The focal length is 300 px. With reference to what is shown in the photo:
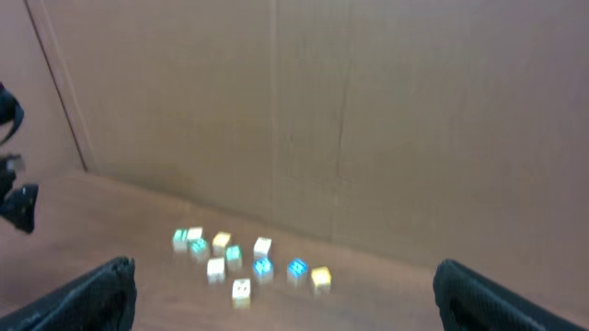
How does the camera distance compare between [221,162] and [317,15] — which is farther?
[221,162]

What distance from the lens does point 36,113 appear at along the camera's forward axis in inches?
34.44

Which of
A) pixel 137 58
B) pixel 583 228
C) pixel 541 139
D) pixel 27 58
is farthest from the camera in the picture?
pixel 27 58

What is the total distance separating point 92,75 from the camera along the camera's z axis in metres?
0.79

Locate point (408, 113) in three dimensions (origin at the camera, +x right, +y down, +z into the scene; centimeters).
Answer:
(19.2, -8.4, 49.3)

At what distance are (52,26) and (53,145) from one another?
0.37 metres

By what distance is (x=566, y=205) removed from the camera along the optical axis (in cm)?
45.6

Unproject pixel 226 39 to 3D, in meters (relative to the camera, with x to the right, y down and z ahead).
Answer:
(-0.125, -0.241, 0.571)

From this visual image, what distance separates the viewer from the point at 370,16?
451mm

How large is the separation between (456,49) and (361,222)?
36.4cm

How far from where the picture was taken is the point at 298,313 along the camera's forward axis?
525mm

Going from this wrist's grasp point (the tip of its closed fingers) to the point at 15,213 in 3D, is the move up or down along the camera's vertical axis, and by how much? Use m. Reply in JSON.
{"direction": "down", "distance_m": 0.038}

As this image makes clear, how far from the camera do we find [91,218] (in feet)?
2.48

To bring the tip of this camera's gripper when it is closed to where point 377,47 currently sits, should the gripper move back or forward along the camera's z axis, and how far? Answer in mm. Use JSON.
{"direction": "forward", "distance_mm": 372}

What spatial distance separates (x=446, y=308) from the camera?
88 millimetres

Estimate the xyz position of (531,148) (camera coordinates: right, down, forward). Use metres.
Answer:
(0.358, -0.024, 0.441)

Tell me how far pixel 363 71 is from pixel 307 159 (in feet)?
0.68

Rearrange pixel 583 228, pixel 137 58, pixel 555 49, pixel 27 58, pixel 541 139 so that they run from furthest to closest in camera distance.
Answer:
pixel 27 58
pixel 137 58
pixel 583 228
pixel 541 139
pixel 555 49

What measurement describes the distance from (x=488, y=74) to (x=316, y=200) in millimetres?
385

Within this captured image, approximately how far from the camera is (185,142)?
0.75 m

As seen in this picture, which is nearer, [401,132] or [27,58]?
[401,132]

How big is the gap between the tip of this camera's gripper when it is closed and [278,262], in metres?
0.56

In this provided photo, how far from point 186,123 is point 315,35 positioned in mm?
384

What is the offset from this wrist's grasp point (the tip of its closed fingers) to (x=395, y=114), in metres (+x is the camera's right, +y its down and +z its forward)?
(0.174, -0.119, 0.407)

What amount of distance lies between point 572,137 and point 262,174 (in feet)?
1.76

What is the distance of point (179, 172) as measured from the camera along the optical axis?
0.81m

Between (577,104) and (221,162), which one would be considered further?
(221,162)
